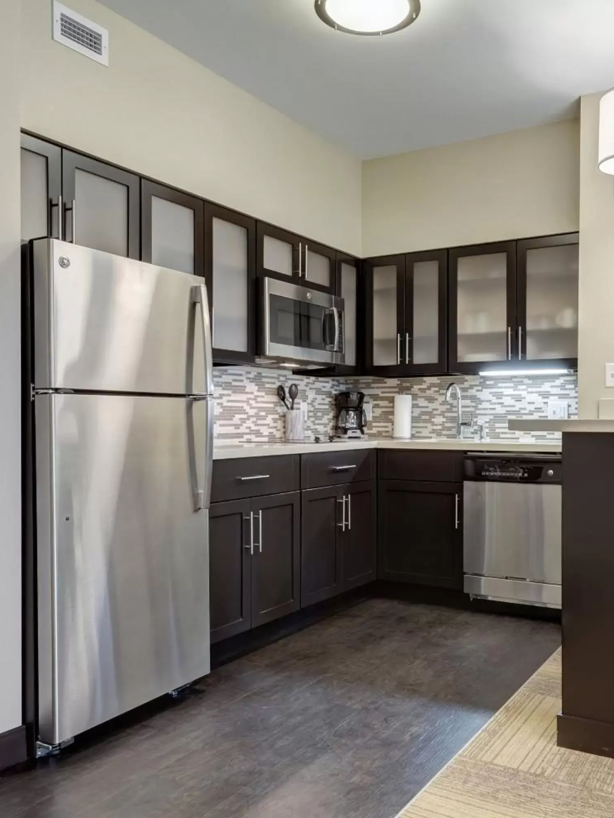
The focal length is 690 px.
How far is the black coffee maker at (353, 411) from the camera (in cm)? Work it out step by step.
Edge pixels: (350, 390), (350, 437)
True size ≈ 30.2 cm
Size in the image = 437 - 390 = 47 px
Depth = focal length × true size / size in the image = 690 × 30.2 / 47 = 443.4 cm
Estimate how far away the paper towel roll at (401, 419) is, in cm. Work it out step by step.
Edge pixels: (403, 394), (401, 439)
True size ≈ 28.5 cm
Size in the image = √((403 - 401)² + (439 - 394)²) = 45 px
Depth = focal length × true size / size in the image = 690 × 28.5 / 45 = 437.0 cm
